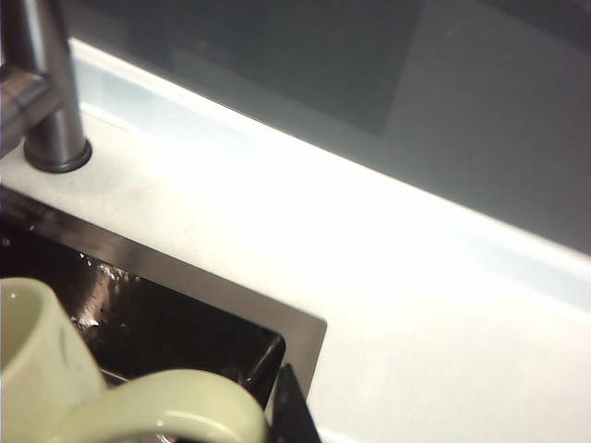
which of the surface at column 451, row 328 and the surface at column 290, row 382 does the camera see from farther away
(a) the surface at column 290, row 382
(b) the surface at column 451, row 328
(b) the surface at column 451, row 328
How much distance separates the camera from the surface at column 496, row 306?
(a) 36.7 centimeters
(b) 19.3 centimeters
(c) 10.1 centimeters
(a) 36.7 centimeters
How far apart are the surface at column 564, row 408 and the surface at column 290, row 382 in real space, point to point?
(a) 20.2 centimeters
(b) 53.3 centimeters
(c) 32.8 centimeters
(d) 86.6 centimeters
(c) 32.8 centimeters
